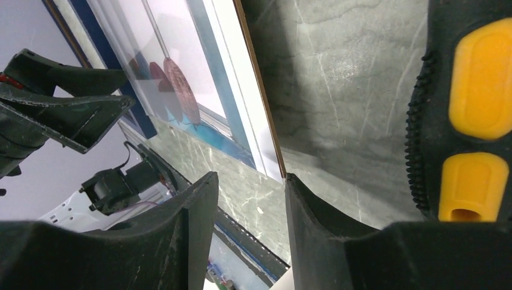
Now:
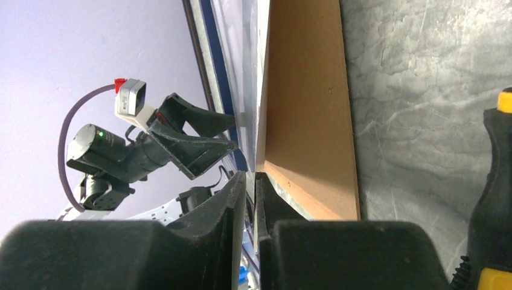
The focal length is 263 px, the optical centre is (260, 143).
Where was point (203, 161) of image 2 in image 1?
[93, 128]
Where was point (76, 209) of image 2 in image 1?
out of view
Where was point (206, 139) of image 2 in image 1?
[88, 98]
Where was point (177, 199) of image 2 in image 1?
[81, 190]
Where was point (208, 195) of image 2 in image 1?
[119, 176]
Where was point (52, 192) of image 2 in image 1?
out of view
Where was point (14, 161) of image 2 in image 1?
out of view
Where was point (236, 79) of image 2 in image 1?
[110, 18]
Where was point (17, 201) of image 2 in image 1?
out of view
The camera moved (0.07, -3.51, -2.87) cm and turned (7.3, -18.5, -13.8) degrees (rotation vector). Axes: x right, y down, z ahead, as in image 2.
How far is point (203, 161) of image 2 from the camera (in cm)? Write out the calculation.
Match in image 1: (93, 128)
Lens distortion: small
With the camera's turn undone = (93, 128) rotated by (-7.3, 18.5, 13.8) degrees = (198, 136)
Shift in y = 136 - 161 = -25 px
Pixels from centre = 136 - 143 = -7 px
Depth = (focal length * move down - pixels from centre * move ahead) / shift = (263 * (-3.51) - (-7) * (-2.87)) / (-25) = (-923.13 - 20.09) / (-25) = -943.22 / (-25) = 37.7 cm
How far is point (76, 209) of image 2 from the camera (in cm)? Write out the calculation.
Match in image 1: out of view, so can't triangulate
Depth by eye ≈ 44.5 cm
